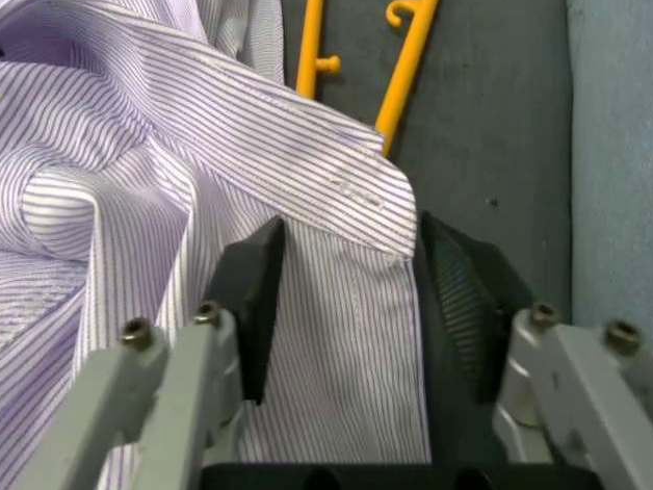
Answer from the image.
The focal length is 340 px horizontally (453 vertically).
- Give an estimate of the distance between the spot at (245, 109) and the striped shirt at (200, 149).
- 2.8 centimeters.
- Camera-to-striped shirt at (200, 149) range?
- 15.5 centimeters.
- How far is the spot at (362, 277) from the spot at (559, 97)?
- 14.2 centimeters.
